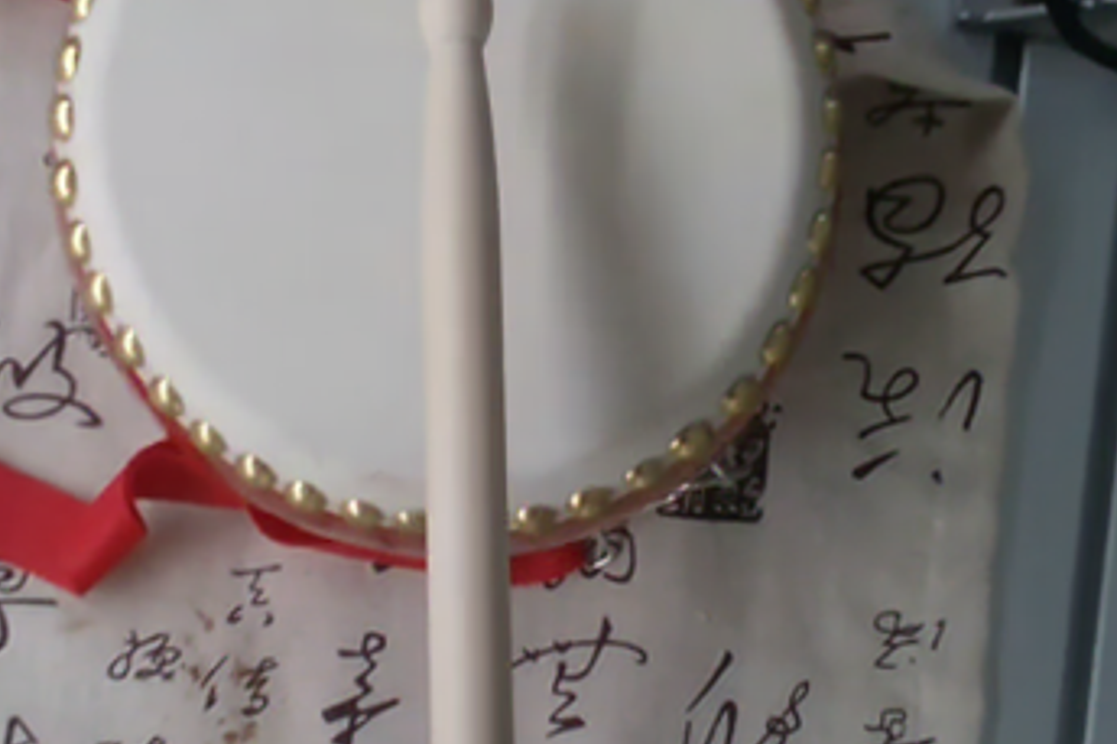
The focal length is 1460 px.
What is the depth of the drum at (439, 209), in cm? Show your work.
True size: about 16.0 cm
Opposite edges: (60, 209), (829, 209)
Size in pixels = 829 - 60 = 769 px
Depth = focal length * true size / size in pixels = 1460 * 16.0 / 769 = 30.4 cm
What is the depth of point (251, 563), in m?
0.41
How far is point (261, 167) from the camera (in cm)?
29.6
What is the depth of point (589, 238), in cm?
29.9
